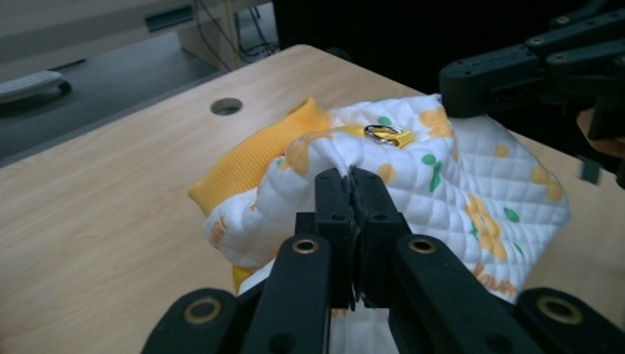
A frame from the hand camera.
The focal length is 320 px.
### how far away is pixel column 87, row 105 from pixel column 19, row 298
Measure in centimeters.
approximately 140.1 centimeters

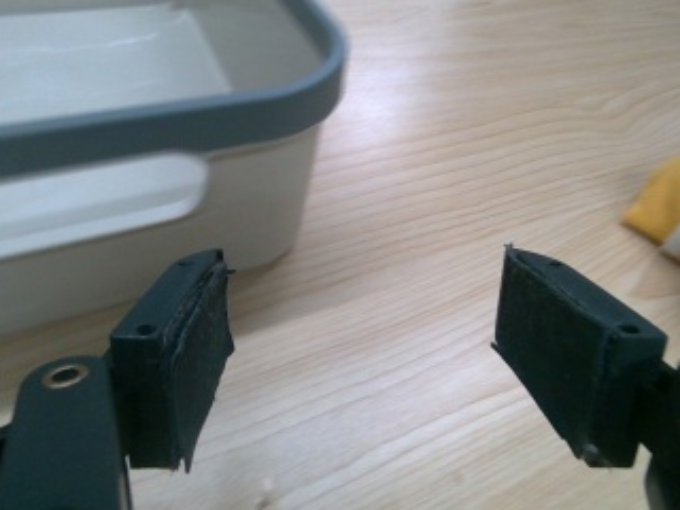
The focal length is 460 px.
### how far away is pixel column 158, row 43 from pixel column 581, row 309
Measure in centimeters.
approximately 30.3 centimeters

